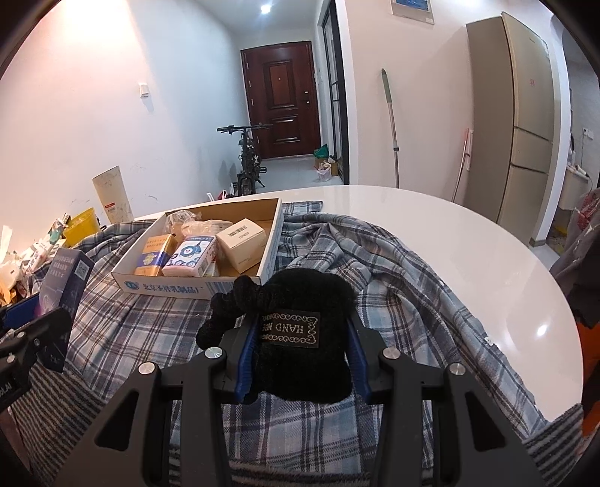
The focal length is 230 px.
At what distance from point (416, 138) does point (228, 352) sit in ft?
5.491

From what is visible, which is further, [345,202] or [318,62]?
[318,62]

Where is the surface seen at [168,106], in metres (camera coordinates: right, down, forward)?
(-0.923, -1.011, 1.197)

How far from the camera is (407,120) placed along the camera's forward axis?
1.229 meters

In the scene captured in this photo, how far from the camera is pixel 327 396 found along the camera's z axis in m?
0.087

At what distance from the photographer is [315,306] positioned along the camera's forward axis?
0.328ft

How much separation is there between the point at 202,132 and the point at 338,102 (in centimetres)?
146.3

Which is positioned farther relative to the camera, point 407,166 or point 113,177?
point 407,166

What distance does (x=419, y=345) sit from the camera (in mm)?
174

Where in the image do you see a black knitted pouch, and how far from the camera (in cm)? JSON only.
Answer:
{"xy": [304, 337], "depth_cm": 9.2}

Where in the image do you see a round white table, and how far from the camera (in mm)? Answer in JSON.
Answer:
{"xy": [469, 240], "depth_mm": 312}

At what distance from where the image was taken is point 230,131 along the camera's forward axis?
5.847ft

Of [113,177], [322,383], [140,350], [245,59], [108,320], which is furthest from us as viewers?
[245,59]

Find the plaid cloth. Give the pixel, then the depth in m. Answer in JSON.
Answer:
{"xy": [394, 285], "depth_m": 0.231}

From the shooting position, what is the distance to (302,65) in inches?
118.24

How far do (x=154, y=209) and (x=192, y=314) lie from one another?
1.230 m

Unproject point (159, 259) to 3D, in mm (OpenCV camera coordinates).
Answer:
(-196, 13, 283)

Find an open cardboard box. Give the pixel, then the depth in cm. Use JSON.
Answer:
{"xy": [169, 289], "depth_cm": 25.4}

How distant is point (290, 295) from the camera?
0.339ft

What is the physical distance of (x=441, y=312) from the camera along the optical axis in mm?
184

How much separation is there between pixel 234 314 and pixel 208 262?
0.180 meters
